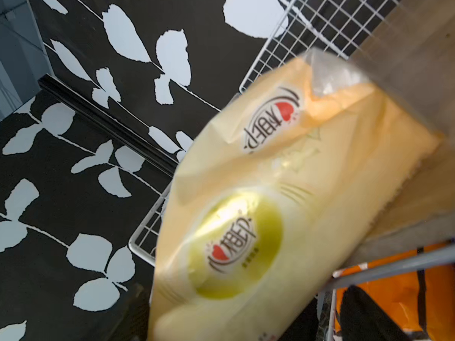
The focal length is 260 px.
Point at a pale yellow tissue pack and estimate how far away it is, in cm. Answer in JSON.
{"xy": [291, 170], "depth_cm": 7.5}
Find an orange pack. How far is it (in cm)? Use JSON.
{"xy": [425, 300], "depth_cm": 15.4}
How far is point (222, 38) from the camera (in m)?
0.362
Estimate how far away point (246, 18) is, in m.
0.324
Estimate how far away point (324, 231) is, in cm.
7.6
